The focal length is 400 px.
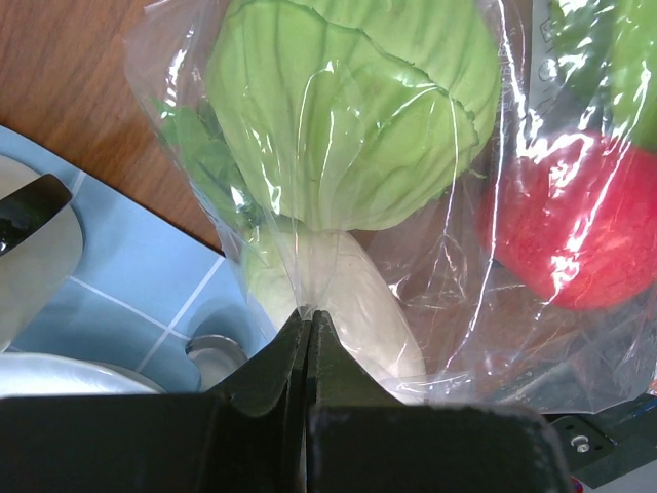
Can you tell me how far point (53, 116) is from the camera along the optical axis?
191mm

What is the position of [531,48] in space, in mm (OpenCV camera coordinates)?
(86, -88, 174)

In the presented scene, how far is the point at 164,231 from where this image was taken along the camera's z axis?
222 mm

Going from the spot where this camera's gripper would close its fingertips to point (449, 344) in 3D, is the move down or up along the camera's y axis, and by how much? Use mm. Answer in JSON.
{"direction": "down", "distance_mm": 37}

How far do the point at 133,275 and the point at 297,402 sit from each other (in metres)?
0.20

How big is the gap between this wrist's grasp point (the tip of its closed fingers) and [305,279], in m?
0.02

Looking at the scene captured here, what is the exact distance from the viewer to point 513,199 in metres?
0.20

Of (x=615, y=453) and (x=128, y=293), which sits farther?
(x=615, y=453)

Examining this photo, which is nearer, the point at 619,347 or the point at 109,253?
the point at 109,253

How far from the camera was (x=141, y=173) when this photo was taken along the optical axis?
0.678 ft

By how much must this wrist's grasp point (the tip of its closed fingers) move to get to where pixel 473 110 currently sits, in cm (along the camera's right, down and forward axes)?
(6.1, -7.8, 0.5)

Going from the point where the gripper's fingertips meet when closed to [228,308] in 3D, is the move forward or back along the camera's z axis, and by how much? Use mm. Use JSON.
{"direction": "forward", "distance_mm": 101}

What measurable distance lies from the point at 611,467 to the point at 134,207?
1.381 feet

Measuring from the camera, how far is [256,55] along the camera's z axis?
0.14 meters

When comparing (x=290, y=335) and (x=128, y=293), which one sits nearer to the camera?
(x=290, y=335)

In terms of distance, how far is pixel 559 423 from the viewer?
12.12 inches

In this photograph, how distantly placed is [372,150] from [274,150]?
3.7cm

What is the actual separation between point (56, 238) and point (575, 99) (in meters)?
0.26

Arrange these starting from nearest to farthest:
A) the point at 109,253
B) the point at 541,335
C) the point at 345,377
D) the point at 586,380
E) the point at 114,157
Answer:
the point at 345,377 < the point at 114,157 < the point at 109,253 < the point at 541,335 < the point at 586,380

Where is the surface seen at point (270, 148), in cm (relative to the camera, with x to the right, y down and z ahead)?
(-2.5, -3.9, 15.3)

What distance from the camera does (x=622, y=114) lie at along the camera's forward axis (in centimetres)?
18.4

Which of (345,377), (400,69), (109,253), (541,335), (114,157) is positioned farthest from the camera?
(541,335)

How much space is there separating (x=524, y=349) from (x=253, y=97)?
0.766 ft

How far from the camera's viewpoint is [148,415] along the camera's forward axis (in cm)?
3.3

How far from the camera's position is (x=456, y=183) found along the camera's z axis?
0.20 m

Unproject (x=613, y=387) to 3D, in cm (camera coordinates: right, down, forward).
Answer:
(20.2, 10.0, 28.7)

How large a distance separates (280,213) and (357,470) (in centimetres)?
13.6
